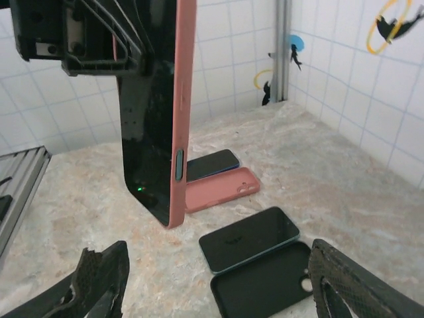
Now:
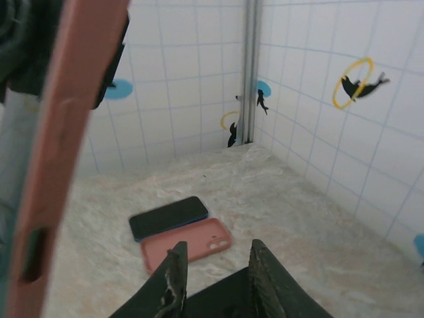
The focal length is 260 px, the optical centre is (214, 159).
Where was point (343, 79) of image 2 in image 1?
[378, 20]
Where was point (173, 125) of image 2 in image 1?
[207, 86]
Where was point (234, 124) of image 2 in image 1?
[267, 83]
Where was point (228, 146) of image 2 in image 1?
[262, 105]
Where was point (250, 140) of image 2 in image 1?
[284, 98]
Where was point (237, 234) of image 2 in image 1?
[266, 180]
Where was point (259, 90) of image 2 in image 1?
[292, 45]
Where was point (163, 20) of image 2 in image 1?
out of view
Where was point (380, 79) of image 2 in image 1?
[418, 14]
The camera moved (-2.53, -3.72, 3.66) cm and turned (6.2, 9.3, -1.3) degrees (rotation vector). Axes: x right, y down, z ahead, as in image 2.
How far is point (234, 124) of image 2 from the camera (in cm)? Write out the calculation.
In image 1: (267, 83)
Lens distortion: small
With the camera's turn undone = (267, 83) rotated by (-6.2, -9.3, 1.3) degrees = (225, 115)
Parallax in x = 225 - 234 = -9 px, too small to triangulate
Depth ≈ 83.4 cm
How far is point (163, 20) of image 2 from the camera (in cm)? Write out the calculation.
In image 1: out of view, so can't triangulate
Depth ≈ 61.5 cm
